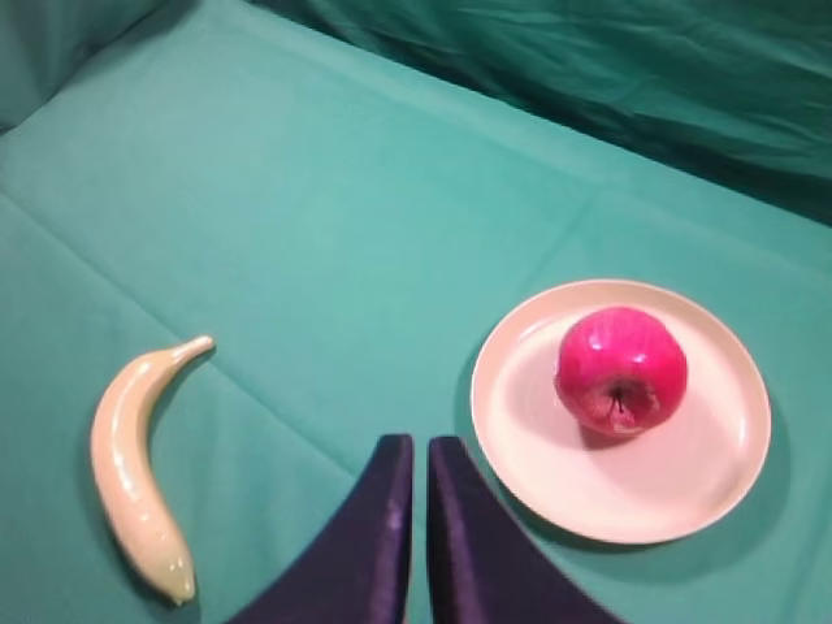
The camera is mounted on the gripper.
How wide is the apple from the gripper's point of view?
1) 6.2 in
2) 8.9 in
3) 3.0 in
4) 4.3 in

3

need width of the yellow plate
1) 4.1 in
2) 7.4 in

2

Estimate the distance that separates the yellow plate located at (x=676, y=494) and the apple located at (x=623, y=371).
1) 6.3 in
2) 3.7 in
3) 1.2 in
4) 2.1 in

2

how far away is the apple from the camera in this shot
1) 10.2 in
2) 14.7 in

2

